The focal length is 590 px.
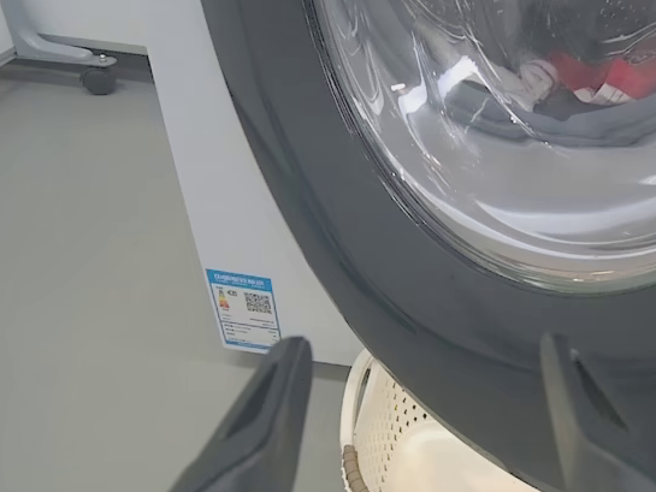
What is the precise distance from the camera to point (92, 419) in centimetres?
55.6

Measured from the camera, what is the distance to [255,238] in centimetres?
48.1

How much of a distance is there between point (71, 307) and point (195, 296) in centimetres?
12.4

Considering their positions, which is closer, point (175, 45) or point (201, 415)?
point (175, 45)

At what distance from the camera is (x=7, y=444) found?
0.542m

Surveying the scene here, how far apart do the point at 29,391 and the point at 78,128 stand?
45.0 centimetres

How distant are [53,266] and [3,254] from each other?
0.065 meters

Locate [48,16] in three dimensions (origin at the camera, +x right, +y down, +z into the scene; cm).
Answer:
(-40.8, -34.0, 93.7)

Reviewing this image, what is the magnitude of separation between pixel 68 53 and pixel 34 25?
6.9 centimetres

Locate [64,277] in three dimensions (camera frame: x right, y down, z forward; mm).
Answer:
(-281, 35, 689)

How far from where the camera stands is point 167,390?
0.575m

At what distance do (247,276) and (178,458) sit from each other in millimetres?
167

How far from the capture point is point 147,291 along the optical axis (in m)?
0.668

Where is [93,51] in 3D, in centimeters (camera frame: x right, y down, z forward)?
(-34.9, -29.4, 95.0)

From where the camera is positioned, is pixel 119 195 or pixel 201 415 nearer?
pixel 201 415

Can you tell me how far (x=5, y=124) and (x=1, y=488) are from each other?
582mm

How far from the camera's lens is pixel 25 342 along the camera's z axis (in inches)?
24.59

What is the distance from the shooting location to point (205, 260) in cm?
51.4

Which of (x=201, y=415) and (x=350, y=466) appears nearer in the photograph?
(x=350, y=466)

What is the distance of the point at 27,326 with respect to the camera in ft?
2.095

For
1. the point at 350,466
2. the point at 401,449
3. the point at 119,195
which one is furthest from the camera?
the point at 119,195

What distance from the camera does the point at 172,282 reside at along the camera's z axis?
0.677m

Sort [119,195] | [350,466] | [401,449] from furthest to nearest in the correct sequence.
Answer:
[119,195] → [401,449] → [350,466]
